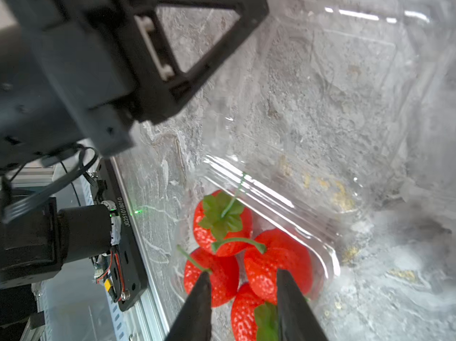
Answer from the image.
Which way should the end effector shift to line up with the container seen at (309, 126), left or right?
Right.

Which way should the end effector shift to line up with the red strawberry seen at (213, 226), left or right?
Left.

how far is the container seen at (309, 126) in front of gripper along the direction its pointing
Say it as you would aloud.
Four inches.

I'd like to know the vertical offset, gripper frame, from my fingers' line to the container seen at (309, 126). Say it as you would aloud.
Up one inch.

